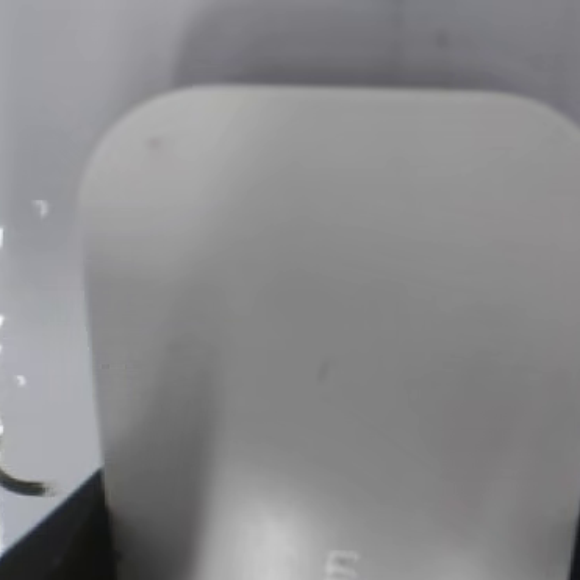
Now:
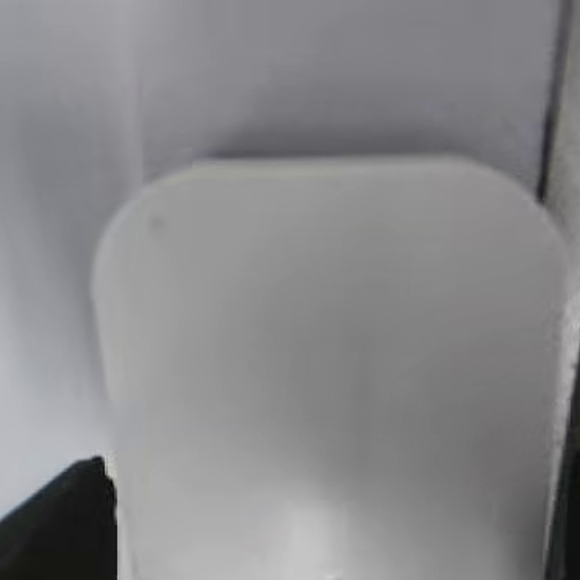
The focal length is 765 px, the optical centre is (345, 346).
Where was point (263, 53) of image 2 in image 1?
out of view
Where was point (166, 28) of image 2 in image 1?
out of view
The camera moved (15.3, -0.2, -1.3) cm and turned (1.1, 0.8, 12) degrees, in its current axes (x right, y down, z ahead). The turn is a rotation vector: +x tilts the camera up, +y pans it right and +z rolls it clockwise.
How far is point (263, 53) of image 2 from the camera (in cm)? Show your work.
Match in image 1: out of view, so can't triangulate
Depth by eye: about 11.1 cm
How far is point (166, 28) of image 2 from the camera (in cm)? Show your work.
Match in image 1: out of view, so can't triangulate
Depth by eye: about 11.0 cm
